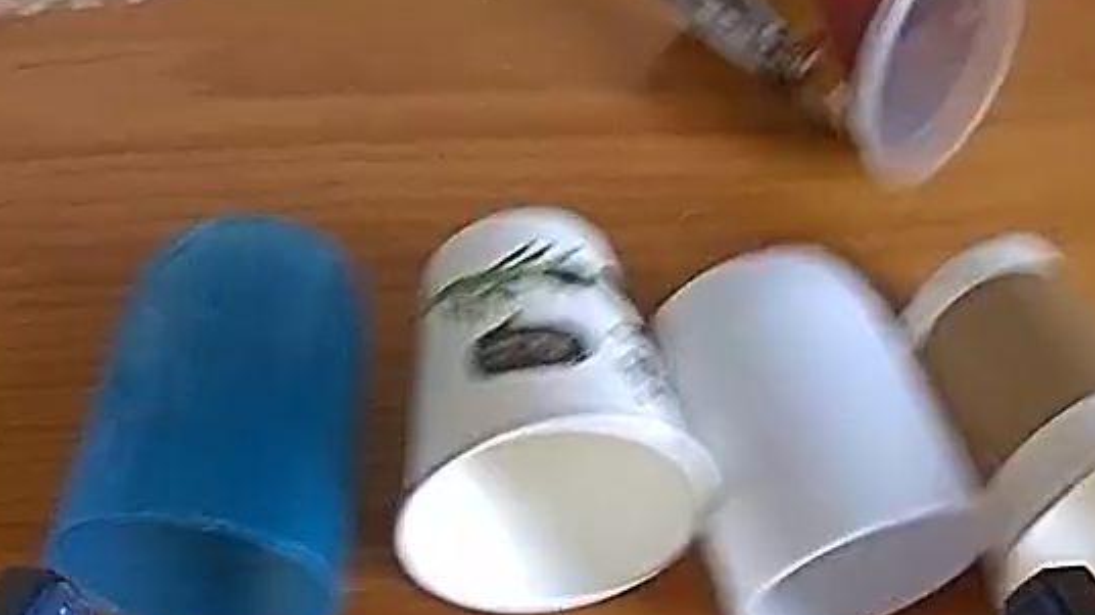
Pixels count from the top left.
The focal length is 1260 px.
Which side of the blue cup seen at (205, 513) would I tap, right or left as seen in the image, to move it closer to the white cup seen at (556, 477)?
Left
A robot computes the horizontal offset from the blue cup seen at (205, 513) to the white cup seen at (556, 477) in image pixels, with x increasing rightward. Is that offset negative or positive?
Positive
